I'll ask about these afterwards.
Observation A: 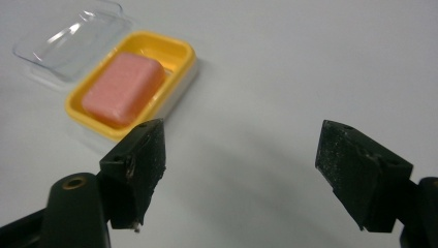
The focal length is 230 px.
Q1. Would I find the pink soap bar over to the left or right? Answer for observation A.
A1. left

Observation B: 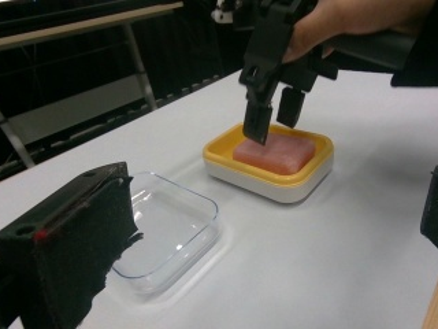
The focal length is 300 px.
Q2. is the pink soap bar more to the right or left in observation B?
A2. right

